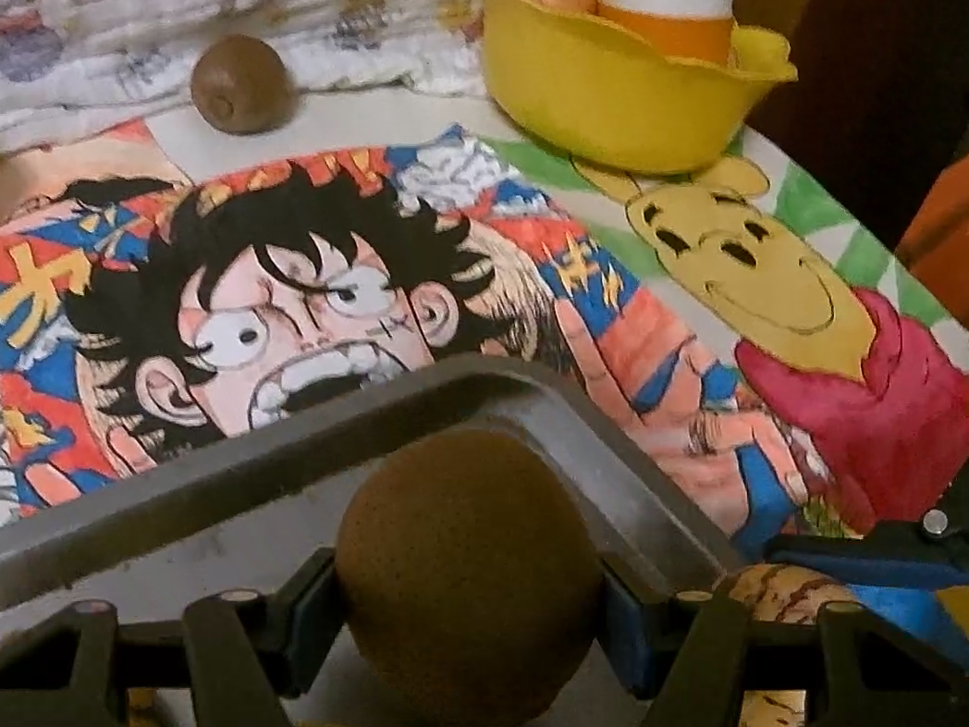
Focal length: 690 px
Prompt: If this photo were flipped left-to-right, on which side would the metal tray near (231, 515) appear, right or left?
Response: right

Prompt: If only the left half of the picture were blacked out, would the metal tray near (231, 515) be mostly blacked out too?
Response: yes

